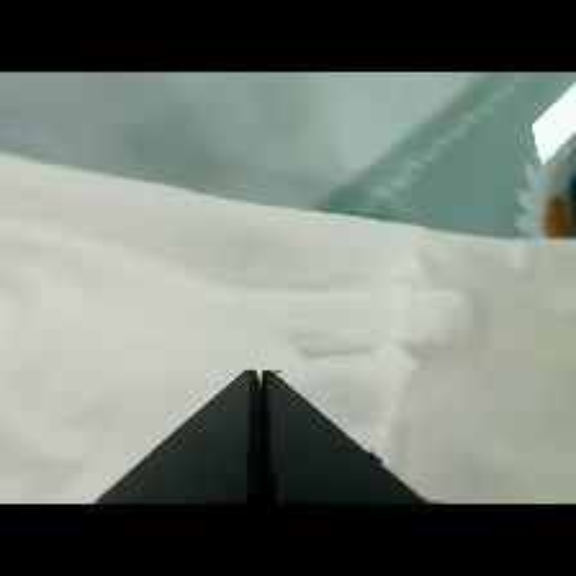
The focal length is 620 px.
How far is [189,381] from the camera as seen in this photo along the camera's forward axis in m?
0.32

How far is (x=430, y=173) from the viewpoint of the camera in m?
0.40

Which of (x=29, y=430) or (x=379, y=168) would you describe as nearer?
(x=29, y=430)

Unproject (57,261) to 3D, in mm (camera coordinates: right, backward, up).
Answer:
(-91, -267, 16)

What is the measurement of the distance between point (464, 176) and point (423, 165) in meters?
0.04

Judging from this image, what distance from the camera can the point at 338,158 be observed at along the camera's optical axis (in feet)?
1.16

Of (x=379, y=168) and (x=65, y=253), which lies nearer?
(x=65, y=253)

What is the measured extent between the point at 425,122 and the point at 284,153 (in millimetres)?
116

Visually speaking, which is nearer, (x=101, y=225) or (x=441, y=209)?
(x=101, y=225)

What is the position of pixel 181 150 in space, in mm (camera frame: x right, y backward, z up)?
(-41, -293, 70)

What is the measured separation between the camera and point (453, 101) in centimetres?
40.7

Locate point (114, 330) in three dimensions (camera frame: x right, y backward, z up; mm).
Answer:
(-72, -288, -15)

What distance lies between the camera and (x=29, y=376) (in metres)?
0.27

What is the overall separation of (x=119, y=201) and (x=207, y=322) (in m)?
0.08

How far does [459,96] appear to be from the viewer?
0.41 metres

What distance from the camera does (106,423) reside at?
29.2 cm

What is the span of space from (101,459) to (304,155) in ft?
0.62

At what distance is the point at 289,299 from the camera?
13.68 inches

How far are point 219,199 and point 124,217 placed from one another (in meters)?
0.05

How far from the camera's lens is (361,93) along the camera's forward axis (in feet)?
1.17

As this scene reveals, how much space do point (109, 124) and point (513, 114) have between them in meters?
0.31
